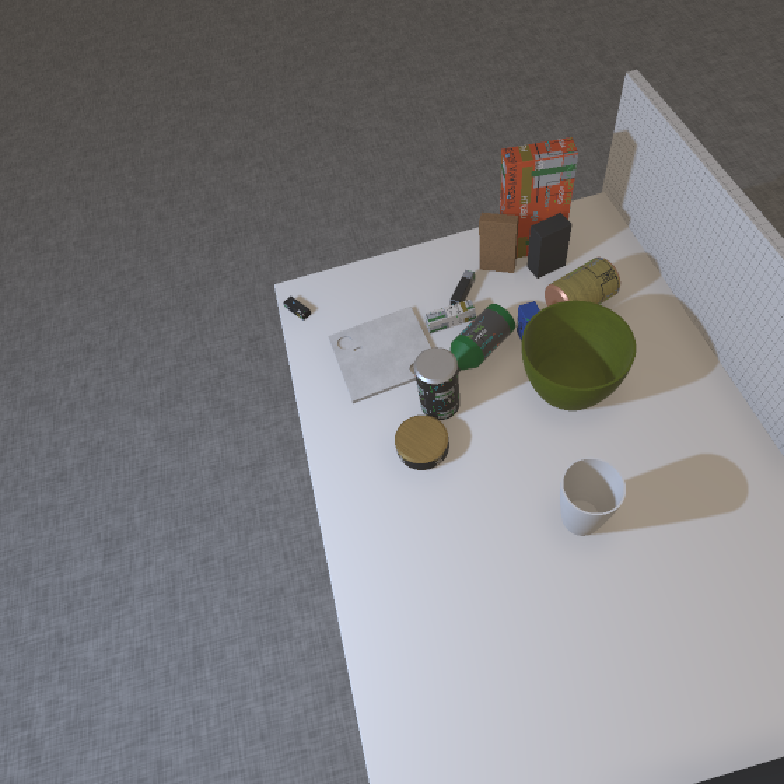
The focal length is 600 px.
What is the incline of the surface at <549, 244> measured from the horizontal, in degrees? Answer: 89
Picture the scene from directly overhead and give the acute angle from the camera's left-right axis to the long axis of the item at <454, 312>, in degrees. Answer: 17
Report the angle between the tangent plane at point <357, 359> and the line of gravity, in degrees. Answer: 89
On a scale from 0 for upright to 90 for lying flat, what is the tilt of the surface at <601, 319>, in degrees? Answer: 7
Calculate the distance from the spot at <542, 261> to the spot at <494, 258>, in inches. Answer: 3.4
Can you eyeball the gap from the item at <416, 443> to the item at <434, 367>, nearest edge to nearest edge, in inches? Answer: 0.3
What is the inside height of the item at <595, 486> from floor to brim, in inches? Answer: 4.6
